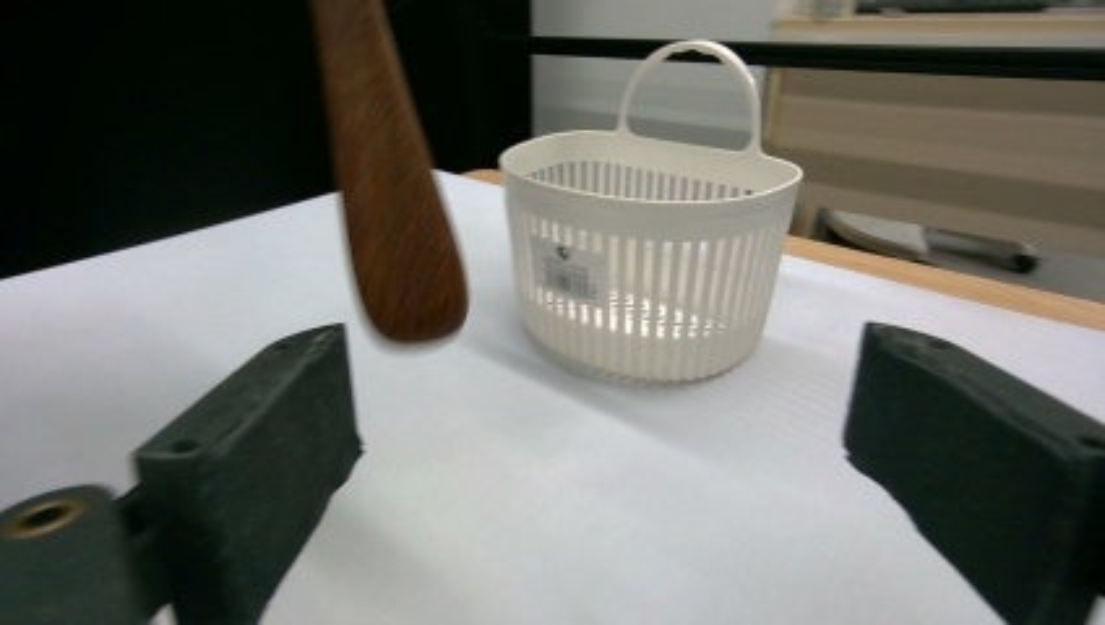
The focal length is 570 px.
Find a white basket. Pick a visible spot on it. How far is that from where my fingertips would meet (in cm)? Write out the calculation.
Where the fingertips would meet: at (596, 345), depth ≈ 11.2 cm
White basket: at (650, 217), depth ≈ 24.9 cm
Ahead = object depth − fingertip depth = 24.9 − 11.2 = 13.7 cm
Right of the fingertips ≈ 3.4 cm
Down from the fingertips ≈ -4.8 cm
Distance = √(ahead² + right² + down²) = √(13.7² + 3.4² + (-4.8)²) = 14.9 cm
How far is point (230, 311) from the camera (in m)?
0.380
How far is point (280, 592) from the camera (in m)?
0.197
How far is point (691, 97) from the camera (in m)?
1.473
